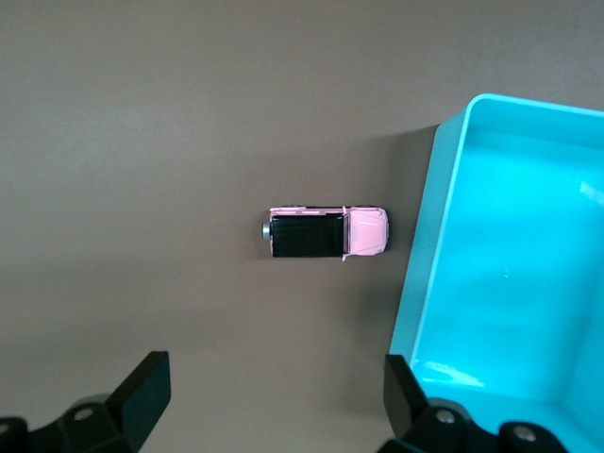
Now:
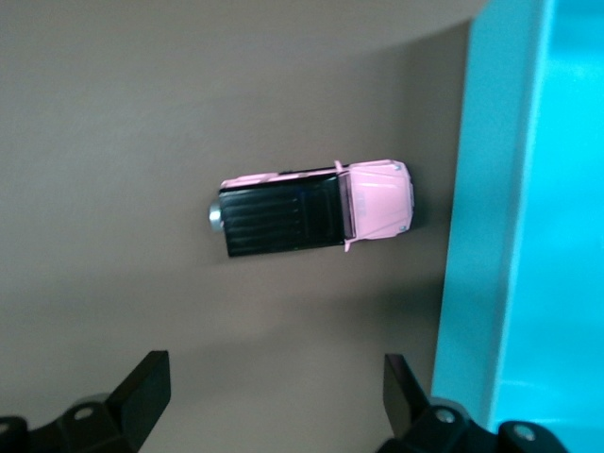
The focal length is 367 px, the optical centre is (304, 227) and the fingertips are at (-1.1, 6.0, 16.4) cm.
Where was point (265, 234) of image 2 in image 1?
[297, 246]
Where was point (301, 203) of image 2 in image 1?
[320, 230]
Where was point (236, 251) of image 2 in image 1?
[277, 254]
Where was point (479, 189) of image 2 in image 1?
[427, 229]
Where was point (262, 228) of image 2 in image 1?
[295, 242]
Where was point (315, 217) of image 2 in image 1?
[327, 239]
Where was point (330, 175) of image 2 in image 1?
[339, 214]
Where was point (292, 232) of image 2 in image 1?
[312, 246]
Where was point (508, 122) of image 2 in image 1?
[442, 190]
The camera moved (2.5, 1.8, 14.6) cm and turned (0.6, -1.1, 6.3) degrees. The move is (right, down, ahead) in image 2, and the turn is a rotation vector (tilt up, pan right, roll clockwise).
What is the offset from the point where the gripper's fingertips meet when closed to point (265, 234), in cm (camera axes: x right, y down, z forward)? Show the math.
Match in image 1: (297, 246)
Lens distortion: small
Corrected for the turn = (297, 246) rotated by (-0.6, 1.1, -6.3) degrees = (306, 250)
Shift in x = 306 - 265 = 41 px
Pixels from centre = 306 - 304 = 2 px
Depth = (focal length · move right - pixels from centre · move ahead) / shift = (367 · 2.5 - 2 · 14.6) / 41 = (917.5 - 29.2) / 41 = 888.3 / 41 = 21.7 cm
Right of the camera = (x - centre x) · depth / focal length = (265 - 304) · 21.7 / 367 = -2.3 cm
Down from the camera = (y - centre y) · depth / focal length = (234 - 227) · 21.7 / 367 = 0.4 cm
Offset = (right, down, depth) - fingertips = (-2.3, 0.4, 21.7) - (-1.1, 6.0, 16.4) = (-1.2, -5.6, 5.3) cm
If I closed now, would that point be between the fingertips? no
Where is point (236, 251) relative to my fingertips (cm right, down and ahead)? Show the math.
Match in image 1: (277, 254)
Lens distortion: small
Corrected for the turn = (277, 254) rotated by (-0.6, 1.1, -6.3) degrees = (287, 260)
Shift in x = 287 - 236 = 51 px
Pixels from centre = 287 - 304 = -17 px
Depth = (focal length · move right - pixels from centre · move ahead) / shift = (367 · 2.5 - (-17) · 14.6) / 51 = (917.5 - (-248.2)) / 51 = 1165.7 / 51 = 22.9 cm
Right of the camera = (x - centre x) · depth / focal length = (236 - 304) · 22.9 / 367 = -4.2 cm
Down from the camera = (y - centre y) · depth / focal length = (251 - 227) · 22.9 / 367 = 1.5 cm
Offset = (right, down, depth) - fingertips = (-4.2, 1.5, 22.9) - (-1.1, 6.0, 16.4) = (-3.1, -4.5, 6.5) cm
If I closed now, would that point be between the fingertips? no
